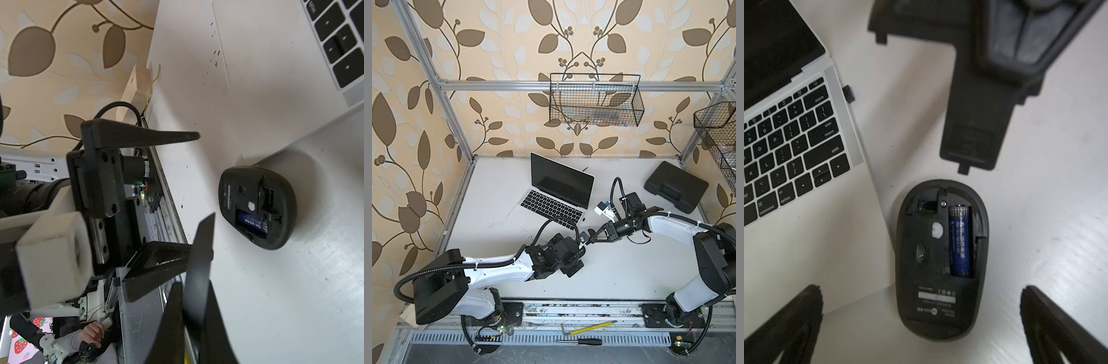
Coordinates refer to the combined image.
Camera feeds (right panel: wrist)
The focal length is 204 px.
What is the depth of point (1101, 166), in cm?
14.1
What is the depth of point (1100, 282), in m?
0.130
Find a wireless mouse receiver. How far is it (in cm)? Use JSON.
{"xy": [848, 93], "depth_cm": 19.7}
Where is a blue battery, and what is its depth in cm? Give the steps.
Location: (961, 239)
Endpoints: (949, 242), (972, 241)
Span in the image = sqrt((972 - 949)^2 + (242 - 241)^2) = 23 px
Real span: about 1.5 cm
Distance from the camera = focal length * real span / span in the image = 204 * 1.5 / 23 = 13.3 cm
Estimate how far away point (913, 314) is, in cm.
13.3
